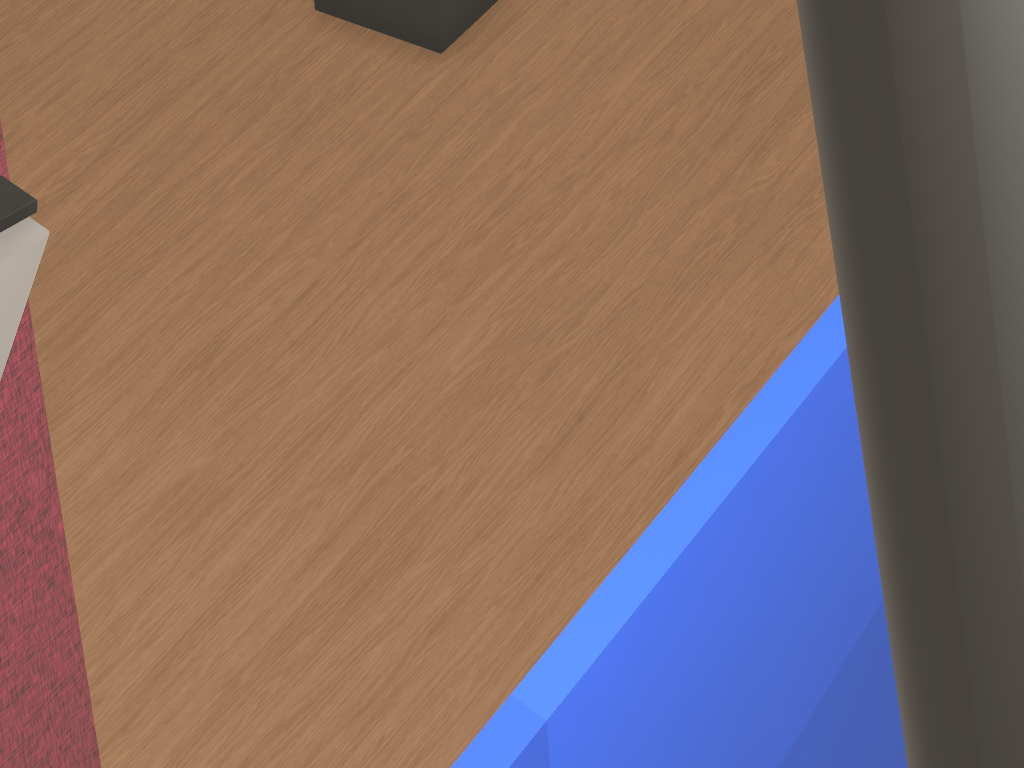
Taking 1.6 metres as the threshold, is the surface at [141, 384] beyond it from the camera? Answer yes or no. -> yes
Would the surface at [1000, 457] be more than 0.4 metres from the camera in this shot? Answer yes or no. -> yes
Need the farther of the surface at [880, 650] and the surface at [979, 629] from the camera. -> the surface at [880, 650]
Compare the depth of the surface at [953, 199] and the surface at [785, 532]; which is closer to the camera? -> the surface at [953, 199]
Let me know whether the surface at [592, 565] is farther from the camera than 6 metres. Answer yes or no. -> no
